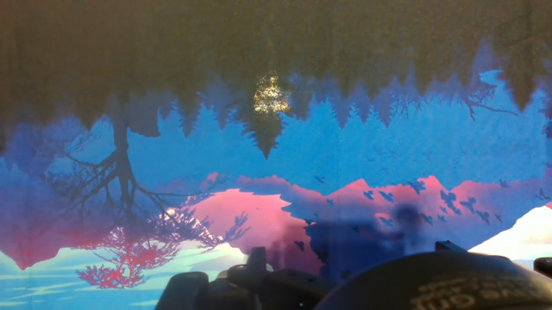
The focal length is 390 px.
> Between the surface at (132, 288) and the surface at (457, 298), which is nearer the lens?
the surface at (457, 298)
